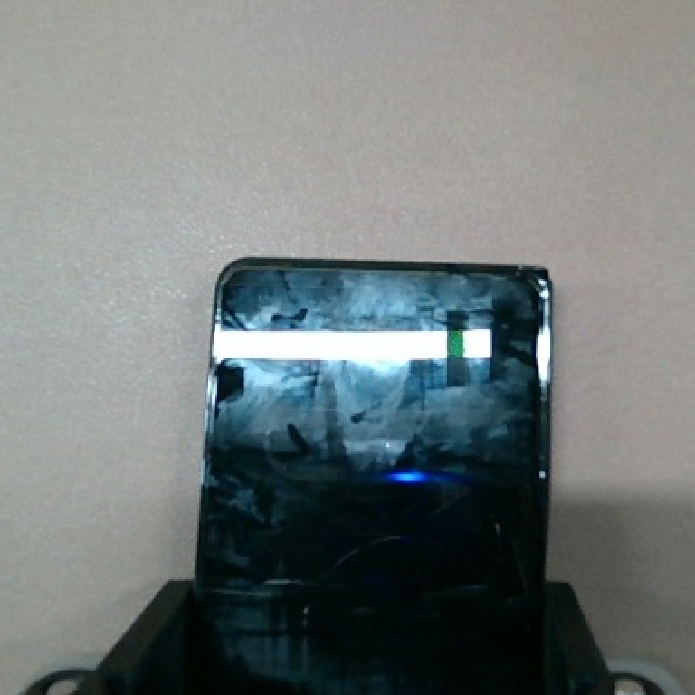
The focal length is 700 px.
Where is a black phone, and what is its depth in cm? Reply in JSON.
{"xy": [371, 538], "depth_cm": 14.1}
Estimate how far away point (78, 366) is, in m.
0.158
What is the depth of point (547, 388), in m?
0.145
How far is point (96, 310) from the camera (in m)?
0.159
